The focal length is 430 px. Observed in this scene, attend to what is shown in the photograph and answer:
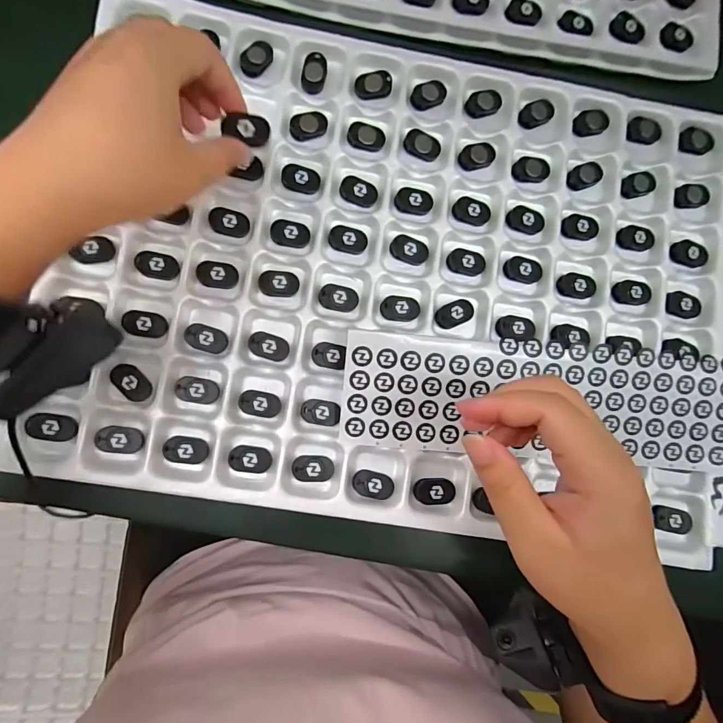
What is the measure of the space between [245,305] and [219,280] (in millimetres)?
28

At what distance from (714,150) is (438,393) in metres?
0.311

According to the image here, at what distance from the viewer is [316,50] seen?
13.09 inches

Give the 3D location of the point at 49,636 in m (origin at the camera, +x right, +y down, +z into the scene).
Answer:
(-0.511, 0.451, 0.682)

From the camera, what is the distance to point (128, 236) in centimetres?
30.5

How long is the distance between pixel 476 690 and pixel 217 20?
1.623ft

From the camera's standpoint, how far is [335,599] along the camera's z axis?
0.326 metres

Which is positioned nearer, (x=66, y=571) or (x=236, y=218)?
(x=236, y=218)

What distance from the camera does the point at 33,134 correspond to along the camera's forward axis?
0.589 ft

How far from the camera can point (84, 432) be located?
28.4cm

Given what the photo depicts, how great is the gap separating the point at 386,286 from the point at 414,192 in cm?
7.5

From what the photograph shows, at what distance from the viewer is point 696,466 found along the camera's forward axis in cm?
30.9

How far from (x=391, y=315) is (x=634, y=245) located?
0.200m

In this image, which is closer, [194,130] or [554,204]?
[194,130]

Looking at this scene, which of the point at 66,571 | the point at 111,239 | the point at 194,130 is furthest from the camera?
the point at 66,571

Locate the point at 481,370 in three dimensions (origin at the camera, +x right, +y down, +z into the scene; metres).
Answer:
(0.082, 0.007, 0.292)

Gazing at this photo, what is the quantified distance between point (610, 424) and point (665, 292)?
4.56 inches

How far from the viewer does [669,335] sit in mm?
332

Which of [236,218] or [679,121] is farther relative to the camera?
[679,121]

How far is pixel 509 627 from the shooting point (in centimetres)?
24.6

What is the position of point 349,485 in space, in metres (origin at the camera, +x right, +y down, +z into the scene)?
(-0.008, 0.088, 0.298)

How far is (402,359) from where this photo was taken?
28.8cm

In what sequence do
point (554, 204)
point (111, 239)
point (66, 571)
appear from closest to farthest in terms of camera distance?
point (111, 239) → point (554, 204) → point (66, 571)
